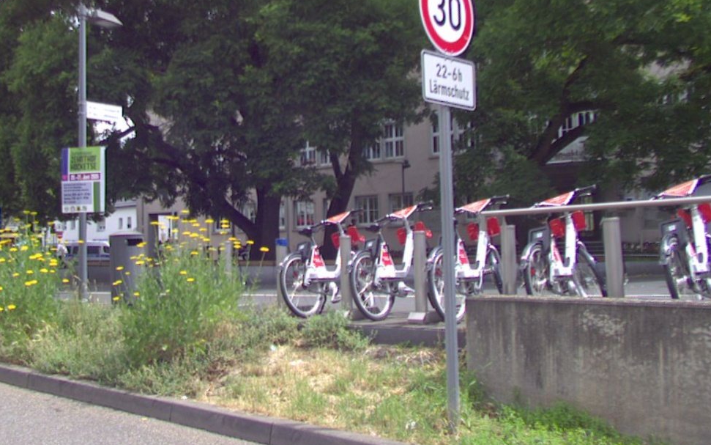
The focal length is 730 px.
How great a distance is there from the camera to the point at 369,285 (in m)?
6.93

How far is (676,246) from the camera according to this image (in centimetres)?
566

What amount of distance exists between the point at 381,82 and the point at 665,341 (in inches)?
464

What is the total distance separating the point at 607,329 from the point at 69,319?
221 inches

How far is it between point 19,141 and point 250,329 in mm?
13199

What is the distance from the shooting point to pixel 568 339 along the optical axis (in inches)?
209

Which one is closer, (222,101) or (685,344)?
(685,344)

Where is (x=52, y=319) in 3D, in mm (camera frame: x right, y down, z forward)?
(-3454, 1086, 7921)

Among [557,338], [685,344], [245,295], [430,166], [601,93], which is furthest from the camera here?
[430,166]

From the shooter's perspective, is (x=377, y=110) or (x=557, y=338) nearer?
(x=557, y=338)

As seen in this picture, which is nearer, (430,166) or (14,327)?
(14,327)

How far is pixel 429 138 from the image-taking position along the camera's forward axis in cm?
3679

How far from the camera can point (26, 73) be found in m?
16.2

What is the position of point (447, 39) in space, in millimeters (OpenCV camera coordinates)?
(583, -1173, 5009)

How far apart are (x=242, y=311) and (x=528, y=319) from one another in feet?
8.16

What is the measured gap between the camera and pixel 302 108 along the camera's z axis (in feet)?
54.4

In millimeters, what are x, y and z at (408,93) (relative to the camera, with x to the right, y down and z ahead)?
(1128, -2833, 16967)

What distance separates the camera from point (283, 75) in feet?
52.8

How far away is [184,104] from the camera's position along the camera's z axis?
52.4 feet

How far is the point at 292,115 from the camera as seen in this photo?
16.2 metres

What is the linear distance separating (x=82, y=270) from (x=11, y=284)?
4.72 feet

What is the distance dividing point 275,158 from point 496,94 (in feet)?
16.7

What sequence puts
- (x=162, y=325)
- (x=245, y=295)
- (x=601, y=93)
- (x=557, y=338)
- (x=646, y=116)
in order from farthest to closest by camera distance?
(x=646, y=116), (x=601, y=93), (x=245, y=295), (x=162, y=325), (x=557, y=338)
